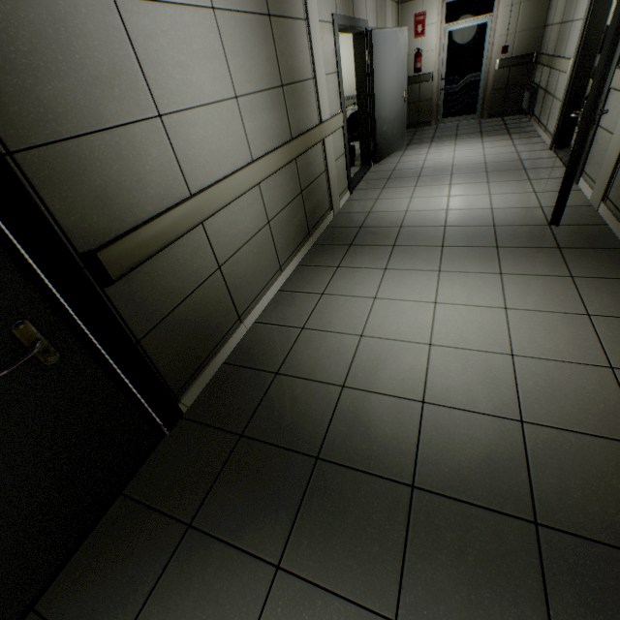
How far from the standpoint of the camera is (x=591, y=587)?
3.75ft

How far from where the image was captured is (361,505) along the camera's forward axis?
148cm

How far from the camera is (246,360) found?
2406 millimetres

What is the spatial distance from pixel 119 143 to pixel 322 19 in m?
3.36

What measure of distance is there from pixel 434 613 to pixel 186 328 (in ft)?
6.16

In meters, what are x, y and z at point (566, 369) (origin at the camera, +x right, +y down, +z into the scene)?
(1.55, 0.36, 1.87)

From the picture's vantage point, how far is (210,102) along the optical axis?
82.1 inches

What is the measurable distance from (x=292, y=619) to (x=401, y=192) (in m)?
4.90

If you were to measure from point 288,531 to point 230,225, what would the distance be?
2.00 meters

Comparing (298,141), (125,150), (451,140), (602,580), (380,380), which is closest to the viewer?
(602,580)

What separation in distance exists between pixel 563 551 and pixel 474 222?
3191 mm

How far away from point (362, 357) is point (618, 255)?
2.44 meters

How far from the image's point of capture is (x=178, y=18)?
1.80 m

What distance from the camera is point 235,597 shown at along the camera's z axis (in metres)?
1.29

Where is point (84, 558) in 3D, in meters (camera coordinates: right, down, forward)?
(-1.09, 1.21, 1.51)

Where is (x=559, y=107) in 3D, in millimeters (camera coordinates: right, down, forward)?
(4027, -3276, 5004)

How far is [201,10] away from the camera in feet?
6.38

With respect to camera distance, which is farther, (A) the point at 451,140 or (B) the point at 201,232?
(A) the point at 451,140

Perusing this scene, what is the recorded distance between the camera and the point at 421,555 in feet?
4.26

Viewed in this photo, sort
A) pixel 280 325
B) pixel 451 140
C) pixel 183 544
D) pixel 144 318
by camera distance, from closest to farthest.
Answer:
pixel 183 544
pixel 144 318
pixel 280 325
pixel 451 140

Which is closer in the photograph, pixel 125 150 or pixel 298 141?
pixel 125 150

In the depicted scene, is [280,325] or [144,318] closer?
[144,318]

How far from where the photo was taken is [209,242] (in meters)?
2.20
